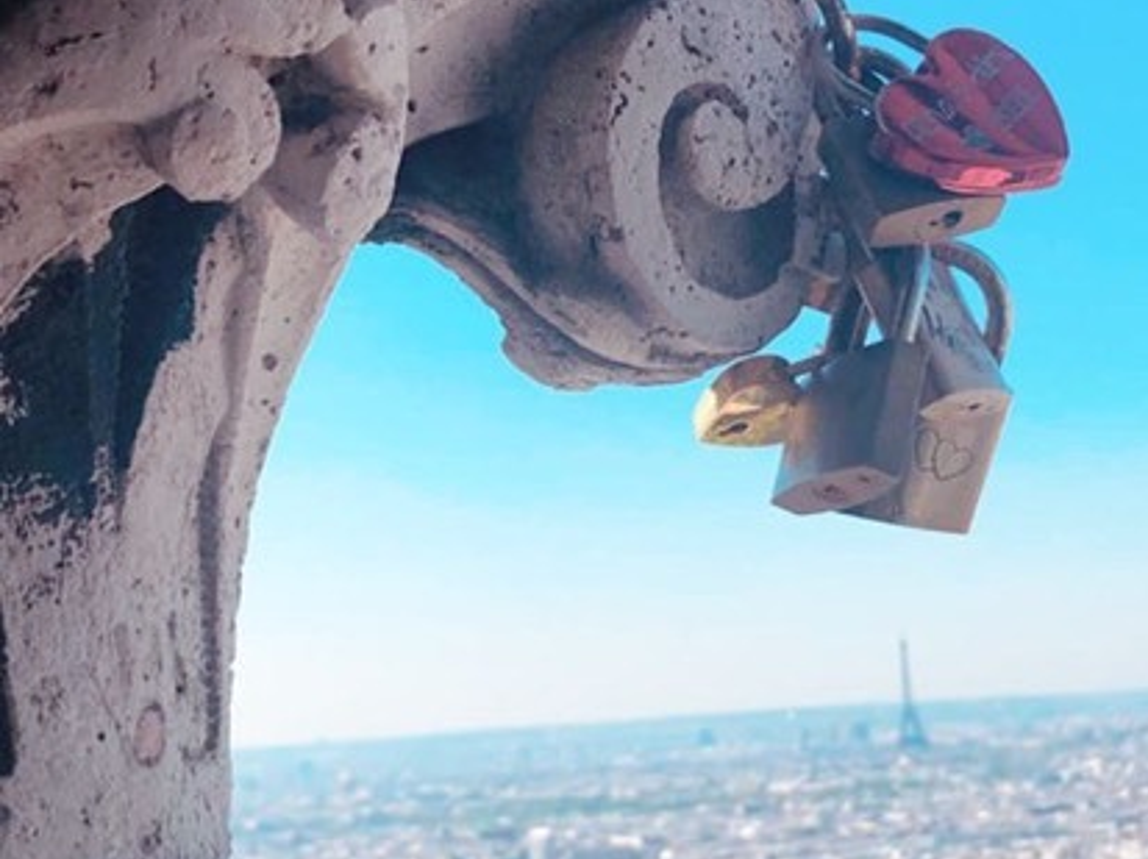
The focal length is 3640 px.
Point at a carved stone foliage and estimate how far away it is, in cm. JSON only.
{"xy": [607, 134], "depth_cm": 90.8}
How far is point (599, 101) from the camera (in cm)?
90.8
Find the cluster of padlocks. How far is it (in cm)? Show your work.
Pixel: (896, 265)
Opposite edges: (874, 515), (907, 26)
Apparent span = √((907 - 874)² + (515 - 26)²) = 490 px
Actual span ≈ 12.7 cm
Distance from the camera = focal length · actual span / apparent span = 3640 · 12.7 / 490 = 94.3 cm
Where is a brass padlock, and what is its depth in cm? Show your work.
Pixel: (952, 401)
Opposite edges: (932, 526), (979, 251)
Apparent span = √((979 - 932)² + (526 - 251)²) = 279 px
Actual span ≈ 7.3 cm
Distance from the camera = focal length · actual span / apparent span = 3640 · 7.3 / 279 = 95.2 cm
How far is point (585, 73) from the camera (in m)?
0.91
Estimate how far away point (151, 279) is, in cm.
86.3
